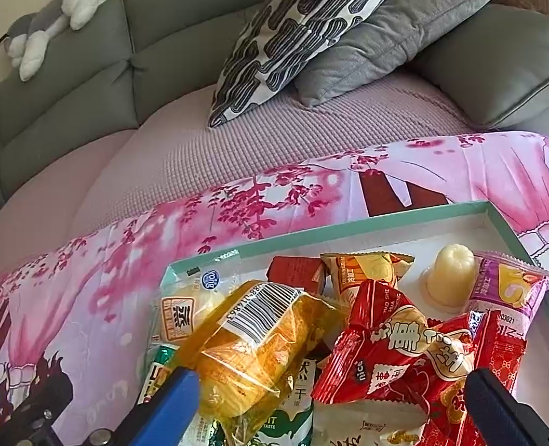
Operator: What's the camera's distance to the spot at pixel x=348, y=131? Round it. Answer in a sentence.
Robot: The camera depth at the spot at pixel x=348, y=131 is 43 centimeters.
Operator: How much further from the camera does the spot at pixel x=297, y=275 appear to be than the spot at pixel x=210, y=322? Round it. Answer in a sentence.
Robot: The depth of the spot at pixel x=297, y=275 exceeds that of the spot at pixel x=210, y=322 by 8 centimeters.
Operator: How far is it from the spot at pixel x=348, y=131 over to the spot at pixel x=297, y=275? Round it. Answer in a sentence.
Robot: distance from the spot at pixel x=348, y=131 to the spot at pixel x=297, y=275 is roughly 27 centimeters
Operator: What's the depth of the spot at pixel x=96, y=272 in this frame? Round it. Answer in a sentence.
Robot: The picture puts the spot at pixel x=96, y=272 at a depth of 36 centimeters.
Operator: Camera-to-spot at pixel x=341, y=418 range? Round it. Answer in a sentence.
Robot: By my estimate, the spot at pixel x=341, y=418 is 15 centimeters from the camera.
Operator: Which one is more distant from the lens: the spot at pixel x=529, y=217 or the spot at pixel x=544, y=145? Answer in a sentence.
Robot: From the camera's viewpoint, the farther of the spot at pixel x=529, y=217 and the spot at pixel x=544, y=145 is the spot at pixel x=544, y=145.
